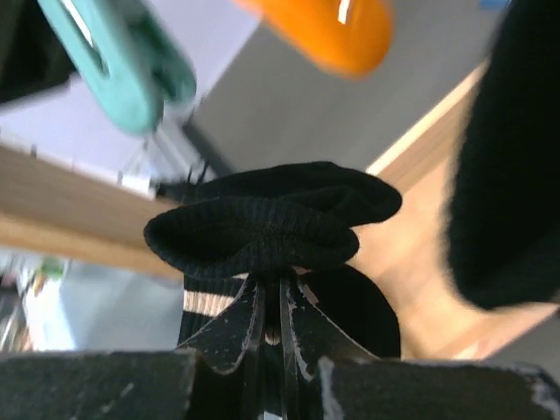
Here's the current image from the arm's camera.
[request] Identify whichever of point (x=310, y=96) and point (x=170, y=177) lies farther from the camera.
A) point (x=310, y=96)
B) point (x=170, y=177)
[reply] B) point (x=170, y=177)
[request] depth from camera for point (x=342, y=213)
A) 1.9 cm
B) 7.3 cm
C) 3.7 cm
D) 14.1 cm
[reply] D) 14.1 cm
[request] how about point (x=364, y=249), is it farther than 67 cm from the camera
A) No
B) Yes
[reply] A) No
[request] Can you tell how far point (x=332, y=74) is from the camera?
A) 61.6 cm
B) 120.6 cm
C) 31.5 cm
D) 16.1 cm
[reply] A) 61.6 cm
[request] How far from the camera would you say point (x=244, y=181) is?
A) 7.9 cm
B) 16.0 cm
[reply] B) 16.0 cm
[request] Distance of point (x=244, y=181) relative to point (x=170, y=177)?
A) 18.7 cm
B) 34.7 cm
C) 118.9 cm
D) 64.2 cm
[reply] D) 64.2 cm
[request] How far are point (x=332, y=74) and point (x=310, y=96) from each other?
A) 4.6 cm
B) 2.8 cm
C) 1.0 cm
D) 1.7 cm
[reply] A) 4.6 cm
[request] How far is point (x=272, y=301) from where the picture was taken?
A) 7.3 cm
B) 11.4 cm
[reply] B) 11.4 cm
